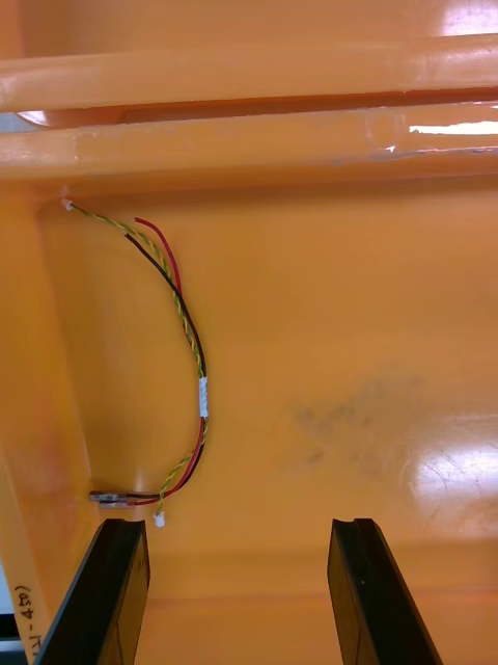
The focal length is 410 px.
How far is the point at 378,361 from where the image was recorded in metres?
0.227

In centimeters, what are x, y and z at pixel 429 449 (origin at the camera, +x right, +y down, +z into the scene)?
(11.3, 7.0, 24.4)

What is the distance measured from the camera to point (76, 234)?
20.7 centimetres

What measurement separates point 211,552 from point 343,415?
0.128 metres

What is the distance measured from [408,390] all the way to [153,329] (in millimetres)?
147

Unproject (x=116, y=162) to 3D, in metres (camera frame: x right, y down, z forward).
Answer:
(-0.042, -0.057, 0.137)

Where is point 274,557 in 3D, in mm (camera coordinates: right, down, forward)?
(23, 148, 268)

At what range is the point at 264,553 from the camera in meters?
0.267

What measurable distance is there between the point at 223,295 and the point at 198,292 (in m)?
0.013

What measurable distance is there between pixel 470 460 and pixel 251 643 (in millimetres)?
178

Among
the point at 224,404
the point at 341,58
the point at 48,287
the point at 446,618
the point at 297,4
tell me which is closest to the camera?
the point at 341,58

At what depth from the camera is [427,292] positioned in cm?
21.6

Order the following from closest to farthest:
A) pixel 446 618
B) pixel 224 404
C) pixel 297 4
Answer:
1. pixel 297 4
2. pixel 224 404
3. pixel 446 618

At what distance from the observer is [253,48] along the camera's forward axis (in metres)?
0.129

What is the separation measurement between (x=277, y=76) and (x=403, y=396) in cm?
17.7

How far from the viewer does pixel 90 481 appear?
9.82 inches

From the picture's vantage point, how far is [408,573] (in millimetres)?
273

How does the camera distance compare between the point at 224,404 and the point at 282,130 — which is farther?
the point at 224,404

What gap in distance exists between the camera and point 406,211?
0.668 ft

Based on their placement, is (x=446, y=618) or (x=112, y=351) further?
(x=446, y=618)

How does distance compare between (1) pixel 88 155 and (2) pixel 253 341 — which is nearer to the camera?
(1) pixel 88 155

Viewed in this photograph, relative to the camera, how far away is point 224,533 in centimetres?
26.2

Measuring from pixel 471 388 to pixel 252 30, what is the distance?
0.215 m
